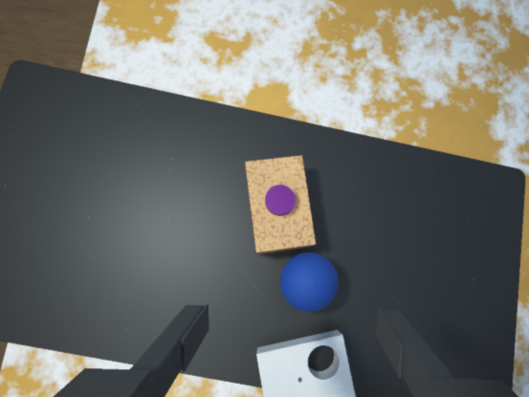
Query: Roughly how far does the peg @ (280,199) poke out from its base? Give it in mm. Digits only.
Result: 10
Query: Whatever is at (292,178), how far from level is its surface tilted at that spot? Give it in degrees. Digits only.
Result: 0
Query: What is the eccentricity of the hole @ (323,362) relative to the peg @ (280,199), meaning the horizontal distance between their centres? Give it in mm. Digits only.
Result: 158
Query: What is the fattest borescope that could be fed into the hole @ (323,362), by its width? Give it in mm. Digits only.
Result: 31
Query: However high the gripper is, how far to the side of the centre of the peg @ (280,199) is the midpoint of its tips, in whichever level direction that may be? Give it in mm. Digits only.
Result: 86
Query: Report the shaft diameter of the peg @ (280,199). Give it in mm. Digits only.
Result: 28
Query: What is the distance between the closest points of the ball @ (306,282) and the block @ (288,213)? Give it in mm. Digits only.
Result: 6
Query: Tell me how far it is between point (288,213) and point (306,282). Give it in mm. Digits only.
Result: 67
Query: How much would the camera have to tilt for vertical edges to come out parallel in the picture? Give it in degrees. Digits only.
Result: 78
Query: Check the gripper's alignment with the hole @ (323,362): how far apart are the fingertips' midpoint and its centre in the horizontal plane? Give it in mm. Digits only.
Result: 79
